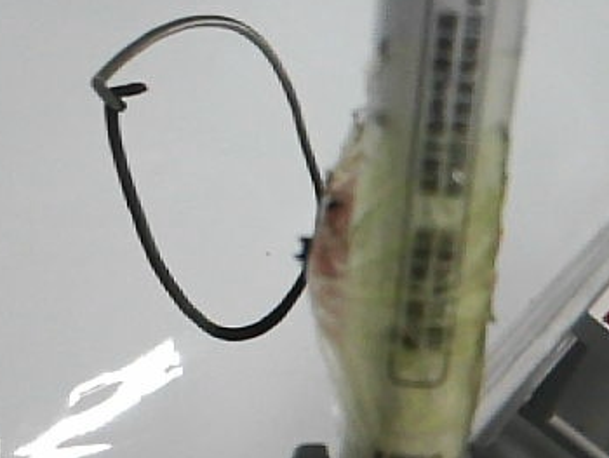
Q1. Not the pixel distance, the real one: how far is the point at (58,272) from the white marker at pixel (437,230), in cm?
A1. 17.7 cm

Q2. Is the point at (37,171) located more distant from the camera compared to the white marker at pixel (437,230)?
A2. yes

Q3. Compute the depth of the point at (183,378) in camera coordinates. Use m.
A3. 0.250 m

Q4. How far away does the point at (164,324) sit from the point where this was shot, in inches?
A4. 9.8 in

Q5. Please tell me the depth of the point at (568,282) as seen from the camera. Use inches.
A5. 13.8 in

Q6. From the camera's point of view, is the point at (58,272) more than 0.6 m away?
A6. no

